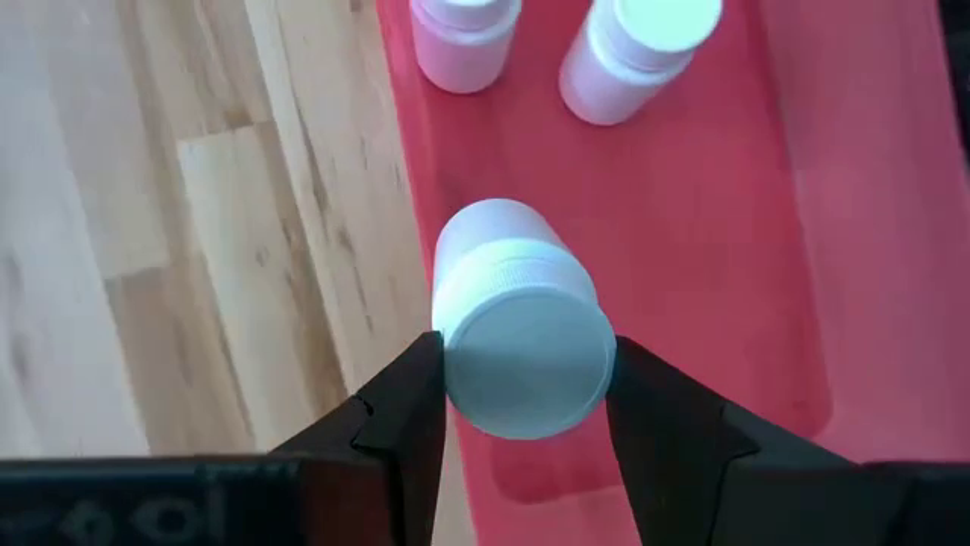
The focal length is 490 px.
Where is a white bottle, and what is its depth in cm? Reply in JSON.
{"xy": [463, 29], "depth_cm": 16.3}
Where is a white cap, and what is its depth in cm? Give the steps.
Position in the image: (520, 320)
Endpoints: (444, 334), (596, 300)
Span in the image = √((596 − 444)² + (334 − 300)²) = 156 px
Physical span ≈ 3.0 cm
Depth = focal length × physical span / span in the image = 490 × 3.0 / 156 = 9.4 cm
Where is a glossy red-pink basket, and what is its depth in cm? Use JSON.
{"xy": [760, 211], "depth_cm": 23.1}
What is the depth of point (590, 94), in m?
0.192
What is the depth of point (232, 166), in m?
0.213
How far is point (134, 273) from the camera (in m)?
0.209
